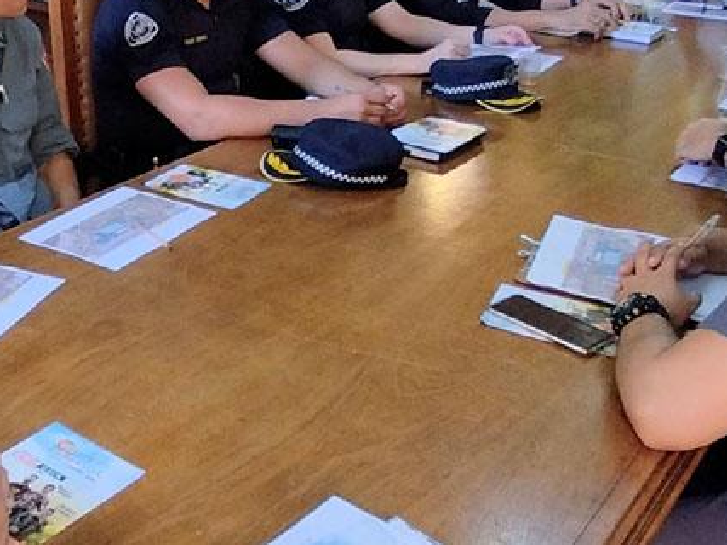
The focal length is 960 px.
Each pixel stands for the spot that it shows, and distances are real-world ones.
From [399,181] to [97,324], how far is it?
69 cm

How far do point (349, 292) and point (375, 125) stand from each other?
605 mm

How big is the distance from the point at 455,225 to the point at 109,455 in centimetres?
79

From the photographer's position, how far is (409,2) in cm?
317

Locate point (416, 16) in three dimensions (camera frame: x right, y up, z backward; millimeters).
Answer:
(156, 828, -3109)

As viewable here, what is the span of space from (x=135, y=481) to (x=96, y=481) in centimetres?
4

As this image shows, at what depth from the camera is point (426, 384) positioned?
116 cm

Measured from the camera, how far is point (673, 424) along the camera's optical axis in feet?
3.63

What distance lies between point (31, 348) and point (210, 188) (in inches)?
23.1

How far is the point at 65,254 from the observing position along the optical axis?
1355 mm

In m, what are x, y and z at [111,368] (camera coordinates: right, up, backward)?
(-0.30, -0.11, -1.11)

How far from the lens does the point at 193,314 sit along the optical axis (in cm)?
124

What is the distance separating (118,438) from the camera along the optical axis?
3.28ft

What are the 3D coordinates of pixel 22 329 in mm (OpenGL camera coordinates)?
(-429, -73, -1159)

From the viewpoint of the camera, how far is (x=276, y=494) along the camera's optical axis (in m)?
0.95

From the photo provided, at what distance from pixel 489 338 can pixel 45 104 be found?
1114 mm

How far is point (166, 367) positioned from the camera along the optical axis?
44.3 inches

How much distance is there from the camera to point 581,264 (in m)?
1.50
